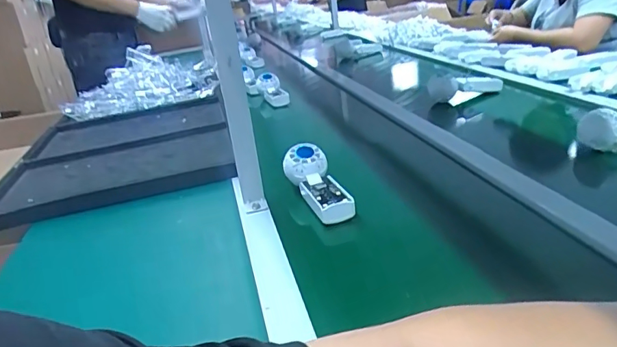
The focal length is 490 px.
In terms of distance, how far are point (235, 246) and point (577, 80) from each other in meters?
0.803

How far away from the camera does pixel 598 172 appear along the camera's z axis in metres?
0.741

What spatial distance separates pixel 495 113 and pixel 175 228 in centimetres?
124.5

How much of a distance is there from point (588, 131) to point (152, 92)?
3.632ft

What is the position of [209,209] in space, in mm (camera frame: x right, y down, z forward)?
(-135, 50, 673)

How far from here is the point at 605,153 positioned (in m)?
0.730

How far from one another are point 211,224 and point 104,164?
0.417 m

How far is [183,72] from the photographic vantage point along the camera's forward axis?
62.87 inches

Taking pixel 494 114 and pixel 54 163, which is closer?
pixel 54 163

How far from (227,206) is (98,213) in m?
0.241

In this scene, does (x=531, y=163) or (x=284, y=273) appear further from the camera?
(x=531, y=163)

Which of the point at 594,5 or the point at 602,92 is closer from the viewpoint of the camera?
the point at 602,92

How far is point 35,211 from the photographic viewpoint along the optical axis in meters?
0.772

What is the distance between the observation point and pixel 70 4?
1967mm

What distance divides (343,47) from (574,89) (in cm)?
102.7

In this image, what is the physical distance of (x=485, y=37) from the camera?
1.620m

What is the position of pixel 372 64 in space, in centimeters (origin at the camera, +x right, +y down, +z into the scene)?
(23.0, -39.4, 178.3)

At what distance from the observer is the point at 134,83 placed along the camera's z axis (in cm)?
140.6

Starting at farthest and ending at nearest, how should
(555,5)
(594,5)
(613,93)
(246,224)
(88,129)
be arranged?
(555,5)
(594,5)
(88,129)
(613,93)
(246,224)

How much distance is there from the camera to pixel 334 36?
241.8 centimetres

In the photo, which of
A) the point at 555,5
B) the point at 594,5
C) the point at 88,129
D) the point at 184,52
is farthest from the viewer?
the point at 184,52

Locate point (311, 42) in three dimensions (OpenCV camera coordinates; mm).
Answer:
(14, -689, 2591)

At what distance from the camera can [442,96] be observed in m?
1.078
